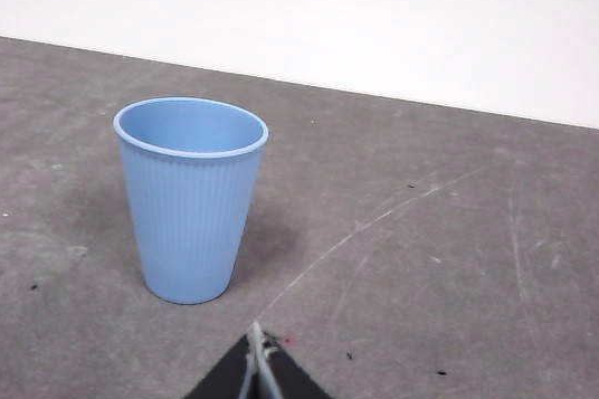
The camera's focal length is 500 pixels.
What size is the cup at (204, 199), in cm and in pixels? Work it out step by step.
Physical size ≈ 12.4 cm
Edges: (185, 97), (222, 293)
Size in the image = sqrt((222 - 185)^2 + (293 - 97)^2) = 199 px
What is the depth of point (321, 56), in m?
0.692
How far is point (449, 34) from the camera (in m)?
0.650
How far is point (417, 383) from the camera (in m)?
0.279
